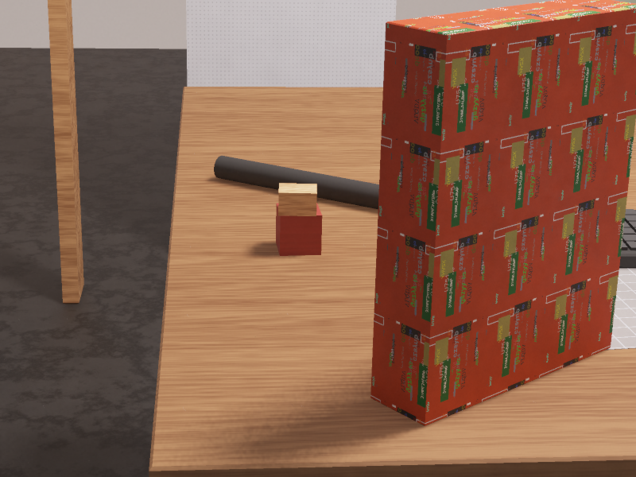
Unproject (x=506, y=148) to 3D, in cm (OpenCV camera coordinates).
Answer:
(12.0, -5.7, 78.2)

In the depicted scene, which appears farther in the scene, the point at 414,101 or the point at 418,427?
the point at 418,427

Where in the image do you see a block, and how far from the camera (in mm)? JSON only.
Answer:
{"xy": [299, 234], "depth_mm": 1100}

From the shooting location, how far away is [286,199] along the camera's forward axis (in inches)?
42.83

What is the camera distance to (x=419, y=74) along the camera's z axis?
74.2cm

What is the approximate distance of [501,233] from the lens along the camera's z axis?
0.80 m

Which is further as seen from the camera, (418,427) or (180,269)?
(180,269)

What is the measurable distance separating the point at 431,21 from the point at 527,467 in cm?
28.4

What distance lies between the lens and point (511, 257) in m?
0.82

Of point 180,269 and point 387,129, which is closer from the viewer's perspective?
point 387,129

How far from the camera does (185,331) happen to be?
0.94 m

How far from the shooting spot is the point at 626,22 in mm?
831

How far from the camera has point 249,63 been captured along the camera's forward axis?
9.068ft

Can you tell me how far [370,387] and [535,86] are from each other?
0.778ft

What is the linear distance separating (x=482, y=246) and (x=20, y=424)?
5.013 ft

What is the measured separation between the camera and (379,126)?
156.5 centimetres

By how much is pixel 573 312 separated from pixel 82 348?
1708mm

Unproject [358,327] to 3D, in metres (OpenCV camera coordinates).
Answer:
(0.031, 0.070, 0.955)
